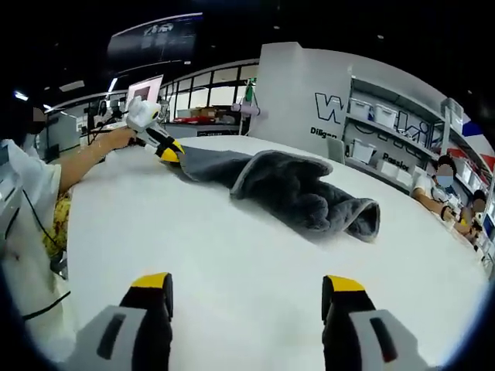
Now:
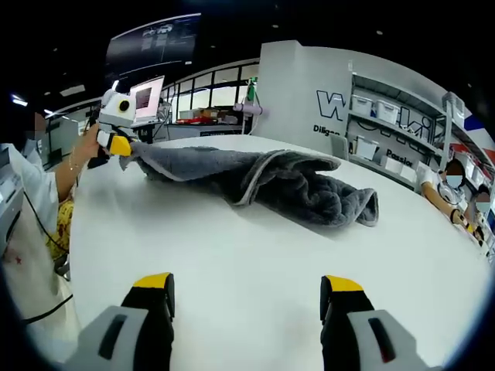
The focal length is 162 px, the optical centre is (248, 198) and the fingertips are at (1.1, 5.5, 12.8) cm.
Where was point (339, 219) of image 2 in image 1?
[322, 224]
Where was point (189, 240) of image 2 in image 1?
[185, 239]
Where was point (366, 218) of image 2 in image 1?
[361, 231]
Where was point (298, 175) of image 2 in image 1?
[293, 178]
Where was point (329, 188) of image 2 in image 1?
[324, 193]
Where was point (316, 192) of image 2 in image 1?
[304, 194]
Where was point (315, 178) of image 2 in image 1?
[314, 183]
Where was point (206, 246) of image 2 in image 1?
[202, 245]
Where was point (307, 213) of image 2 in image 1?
[298, 217]
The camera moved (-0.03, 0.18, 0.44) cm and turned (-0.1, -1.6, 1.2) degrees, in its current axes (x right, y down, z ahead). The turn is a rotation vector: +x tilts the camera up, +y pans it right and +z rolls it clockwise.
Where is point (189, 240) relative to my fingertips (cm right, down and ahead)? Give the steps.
In image 1: (185, 239)
Lens distortion: small
Without the rotation = (185, 239) rotated by (0.1, 1.6, -1.2) degrees = (191, 240)
Disparity in x = 191 − 189 = 2 px, too small to triangulate
Depth ≈ 18.2 cm
Right of the camera ≈ -7.0 cm
Down from the camera ≈ 5.1 cm
Offset = (right, down, depth) − fingertips = (-7.0, 5.1, 18.2) − (1.1, 5.5, 12.8) = (-8.1, -0.4, 5.4) cm
Is that point where the fingertips would close? no
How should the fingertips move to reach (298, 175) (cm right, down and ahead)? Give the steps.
In image 1: (293, 178)
Lens distortion: small
Without the rotation = (293, 178) rotated by (0.1, 1.6, -1.2) degrees = (297, 177)
Disparity in y = 177 − 175 = 2 px, too small to triangulate
Depth ≈ 24.7 cm
Right of the camera ≈ 7.9 cm
Down from the camera ≈ -3.6 cm
Offset = (right, down, depth) − fingertips = (7.9, -3.6, 24.7) − (1.1, 5.5, 12.8) = (6.8, -9.1, 11.9) cm
Is that point where the fingertips would close? no
